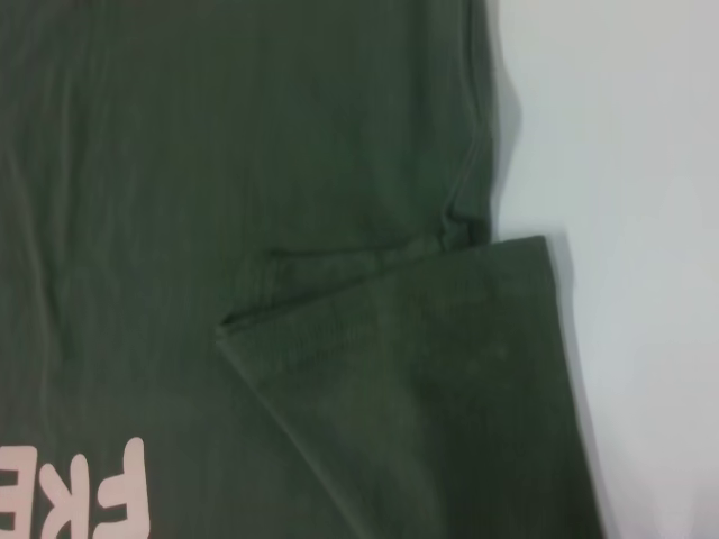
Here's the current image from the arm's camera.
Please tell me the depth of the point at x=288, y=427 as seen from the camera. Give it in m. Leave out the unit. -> 0.259
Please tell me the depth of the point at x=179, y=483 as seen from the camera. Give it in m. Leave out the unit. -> 0.287
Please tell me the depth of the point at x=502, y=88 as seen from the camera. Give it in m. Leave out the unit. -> 0.257
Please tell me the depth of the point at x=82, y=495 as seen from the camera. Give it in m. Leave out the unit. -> 0.315
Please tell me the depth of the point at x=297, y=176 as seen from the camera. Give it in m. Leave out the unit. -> 0.295
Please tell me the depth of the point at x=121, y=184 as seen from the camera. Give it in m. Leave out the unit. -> 0.353
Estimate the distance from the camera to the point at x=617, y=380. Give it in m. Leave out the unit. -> 0.212
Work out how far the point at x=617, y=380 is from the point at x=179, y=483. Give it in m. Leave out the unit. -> 0.181
